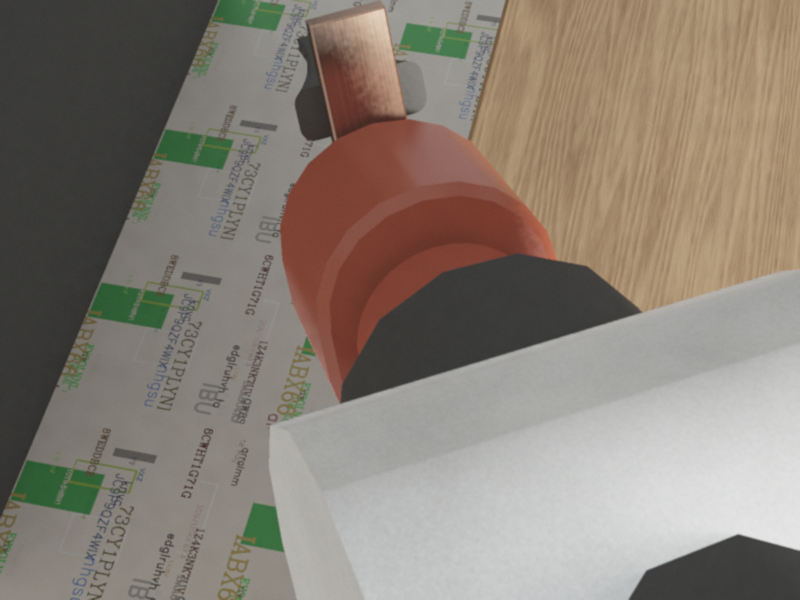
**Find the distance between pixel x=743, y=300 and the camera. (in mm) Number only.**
314

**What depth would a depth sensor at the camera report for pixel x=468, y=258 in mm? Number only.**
399

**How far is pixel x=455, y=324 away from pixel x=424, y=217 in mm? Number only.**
62

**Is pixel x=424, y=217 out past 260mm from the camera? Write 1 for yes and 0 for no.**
1

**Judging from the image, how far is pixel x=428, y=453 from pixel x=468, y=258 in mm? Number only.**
118

